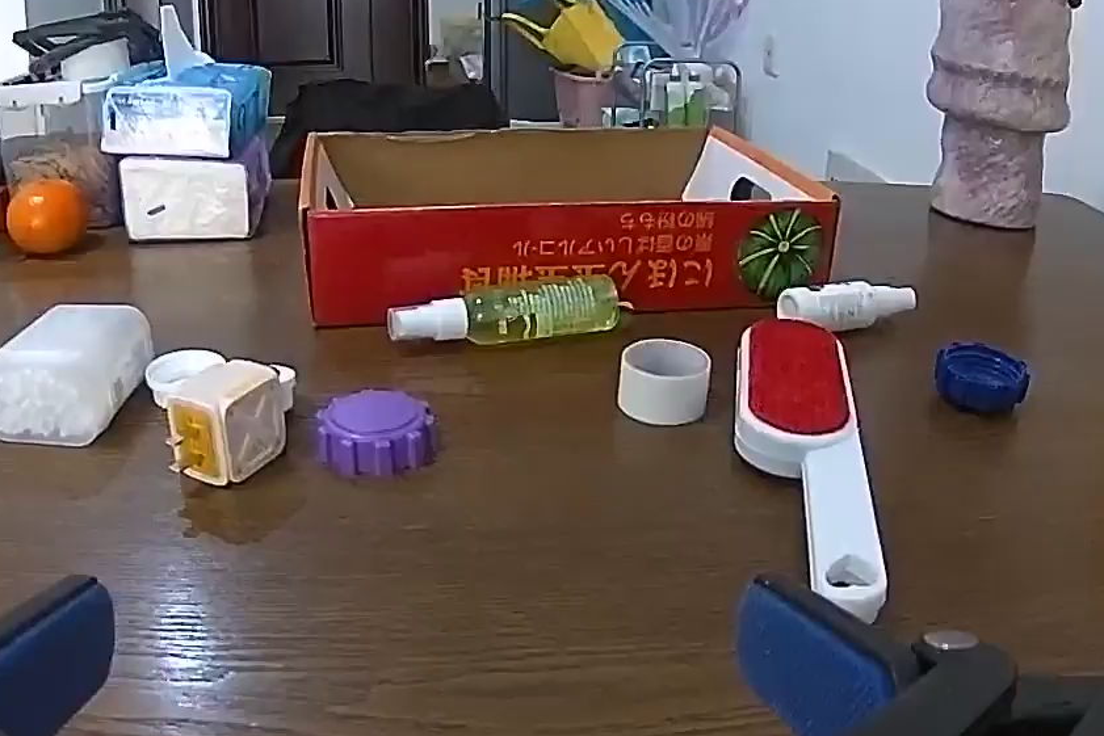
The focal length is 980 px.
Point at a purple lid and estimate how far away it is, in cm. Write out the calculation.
Location: (370, 429)
Edge pixels: (318, 435), (435, 430)
Span in the image = √((435 - 318)² + (435 - 430)²) = 117 px
Real span ≈ 5.1 cm
Depth = focal length · real span / span in the image = 980 · 5.1 / 117 = 42.7 cm
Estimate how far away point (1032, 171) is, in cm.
75.4
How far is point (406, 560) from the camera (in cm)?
36.9
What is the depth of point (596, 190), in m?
0.786
